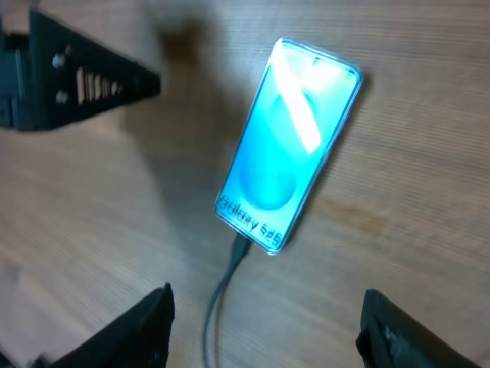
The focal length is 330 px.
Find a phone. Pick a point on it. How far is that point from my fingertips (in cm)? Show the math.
Where the fingertips would meet: pixel (266, 305), depth ≈ 9.5 cm
Phone: pixel (307, 91), depth ≈ 22.7 cm
Ahead = object depth - fingertip depth = 22.7 - 9.5 = 13.2 cm
Right of the fingertips ≈ 2.8 cm
Down from the fingertips ≈ -9.8 cm
Distance = sqrt(ahead^2 + right^2 + down^2) = sqrt(13.2^2 + 2.8^2 + (-9.8)^2) = 16.7 cm
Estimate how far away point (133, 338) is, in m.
0.068
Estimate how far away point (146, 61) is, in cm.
31.2
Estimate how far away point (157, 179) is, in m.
0.321
